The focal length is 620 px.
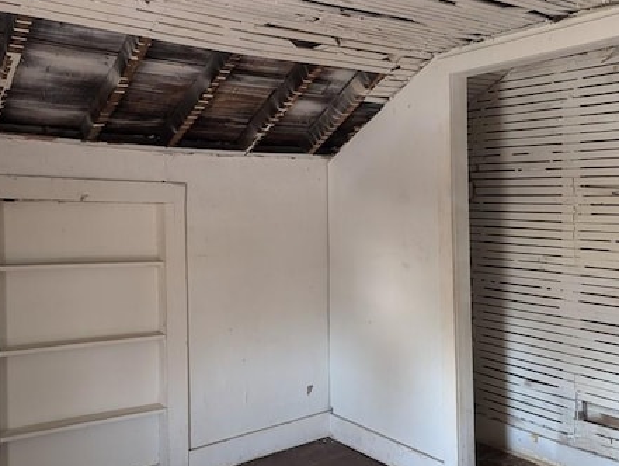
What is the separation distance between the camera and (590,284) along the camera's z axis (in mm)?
3197

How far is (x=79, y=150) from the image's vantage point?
319 cm

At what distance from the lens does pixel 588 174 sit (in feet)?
10.3

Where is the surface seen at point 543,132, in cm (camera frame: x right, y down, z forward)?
(130, -56, 334)

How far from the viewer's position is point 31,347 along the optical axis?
123 inches

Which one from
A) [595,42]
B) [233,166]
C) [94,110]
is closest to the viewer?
[595,42]

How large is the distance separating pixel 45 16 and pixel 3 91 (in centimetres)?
53

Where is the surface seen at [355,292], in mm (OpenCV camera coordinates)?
(288, 365, 3815)

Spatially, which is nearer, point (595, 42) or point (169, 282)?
point (595, 42)

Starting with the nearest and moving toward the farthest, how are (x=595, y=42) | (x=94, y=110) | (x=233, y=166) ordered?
(x=595, y=42) → (x=94, y=110) → (x=233, y=166)

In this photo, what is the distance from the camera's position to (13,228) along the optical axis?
3.13m

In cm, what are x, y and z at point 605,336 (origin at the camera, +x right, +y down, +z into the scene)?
(153, 53, 314)

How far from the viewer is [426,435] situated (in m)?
3.33

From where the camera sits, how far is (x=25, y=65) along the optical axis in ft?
8.57

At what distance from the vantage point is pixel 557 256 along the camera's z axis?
3.34 meters

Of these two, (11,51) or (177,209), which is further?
(177,209)

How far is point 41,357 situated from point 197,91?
60.3 inches

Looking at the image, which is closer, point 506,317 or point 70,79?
point 70,79

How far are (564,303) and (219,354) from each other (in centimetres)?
196

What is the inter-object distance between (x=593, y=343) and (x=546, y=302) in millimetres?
331

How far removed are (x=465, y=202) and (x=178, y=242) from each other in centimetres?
157

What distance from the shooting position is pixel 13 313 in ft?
10.3

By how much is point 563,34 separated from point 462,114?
2.23 ft
